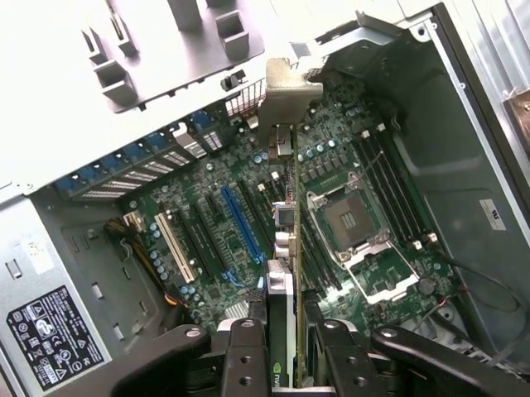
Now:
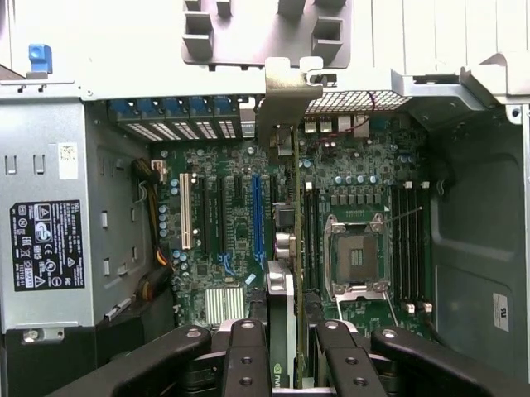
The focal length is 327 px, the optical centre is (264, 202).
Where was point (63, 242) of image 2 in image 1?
[67, 329]
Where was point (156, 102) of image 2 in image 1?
[97, 166]
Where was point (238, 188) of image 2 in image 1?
[213, 206]
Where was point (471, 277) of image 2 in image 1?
[456, 194]
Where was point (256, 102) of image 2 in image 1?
[187, 125]
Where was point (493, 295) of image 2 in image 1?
[480, 202]
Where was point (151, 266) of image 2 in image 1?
[165, 311]
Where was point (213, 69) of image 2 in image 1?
[144, 108]
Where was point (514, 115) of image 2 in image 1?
[421, 34]
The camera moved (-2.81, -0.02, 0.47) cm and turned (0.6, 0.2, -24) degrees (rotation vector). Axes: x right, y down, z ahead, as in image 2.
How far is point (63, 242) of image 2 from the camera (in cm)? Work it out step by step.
Match in image 1: (67, 329)
Lens distortion: small
With the camera's turn undone = (67, 329) rotated by (-0.6, -0.2, 24) degrees = (29, 241)
Disparity in x = 29 − 63 = -34 px
Pixels from centre = 29 − 264 = -235 px
Depth = (focal length × move right − pixels from centre × move ahead) ÷ disparity = (327 × (-2.81) − (-235) × 0.47) ÷ (-34) = (-918.87 − (-110.45)) ÷ (-34) = -808.42 ÷ (-34) = 23.8 cm
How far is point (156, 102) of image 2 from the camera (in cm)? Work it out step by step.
Match in image 1: (97, 166)
Lens distortion: small
With the camera's turn undone = (97, 166) rotated by (-0.6, -0.2, 24) degrees = (124, 104)
Disparity in x = 124 − 156 = -32 px
Pixels from centre = 124 − 264 = -140 px
Depth = (focal length × move right − pixels from centre × move ahead) ÷ disparity = (327 × (-2.81) − (-140) × 0.47) ÷ (-32) = (-918.87 − (-65.8)) ÷ (-32) = -853.07 ÷ (-32) = 26.7 cm
